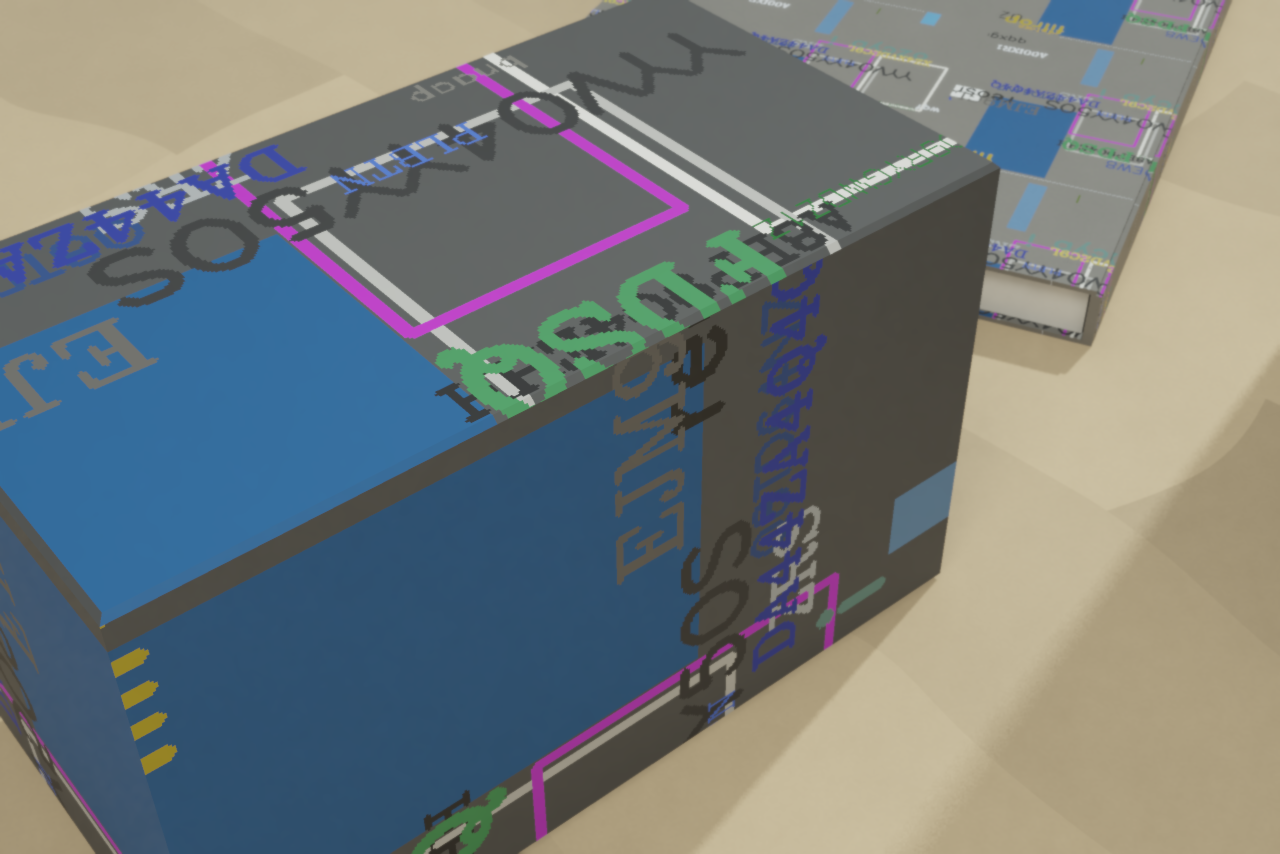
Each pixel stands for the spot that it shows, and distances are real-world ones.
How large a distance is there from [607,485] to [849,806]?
2.64 inches

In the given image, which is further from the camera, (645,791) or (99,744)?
(645,791)

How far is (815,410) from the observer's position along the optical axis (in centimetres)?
22.5

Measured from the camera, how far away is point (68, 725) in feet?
0.668

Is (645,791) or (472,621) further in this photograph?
(645,791)

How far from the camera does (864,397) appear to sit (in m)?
0.231

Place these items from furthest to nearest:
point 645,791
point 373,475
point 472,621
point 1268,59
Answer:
1. point 1268,59
2. point 645,791
3. point 472,621
4. point 373,475

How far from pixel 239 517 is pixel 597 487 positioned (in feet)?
0.152

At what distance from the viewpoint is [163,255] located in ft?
0.685

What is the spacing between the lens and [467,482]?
0.187 m

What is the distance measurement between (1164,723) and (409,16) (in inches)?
10.35

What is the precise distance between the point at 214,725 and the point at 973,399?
0.169 metres

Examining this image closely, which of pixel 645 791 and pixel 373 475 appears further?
pixel 645 791

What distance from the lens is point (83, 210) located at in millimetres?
216

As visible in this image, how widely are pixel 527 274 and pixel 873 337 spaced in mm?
49

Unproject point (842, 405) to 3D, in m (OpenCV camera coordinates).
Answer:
(0.027, -0.003, 0.228)

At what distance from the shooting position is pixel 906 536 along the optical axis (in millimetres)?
259

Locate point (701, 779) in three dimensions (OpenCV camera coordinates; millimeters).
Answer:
(9, 50, 243)

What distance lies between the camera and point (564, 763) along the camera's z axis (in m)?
0.228

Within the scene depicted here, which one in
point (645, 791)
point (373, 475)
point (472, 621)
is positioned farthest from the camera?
point (645, 791)

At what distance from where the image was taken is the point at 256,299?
0.661 ft

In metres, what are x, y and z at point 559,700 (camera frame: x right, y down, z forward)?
(-0.010, 0.035, 0.220)

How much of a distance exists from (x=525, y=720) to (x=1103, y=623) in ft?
0.325
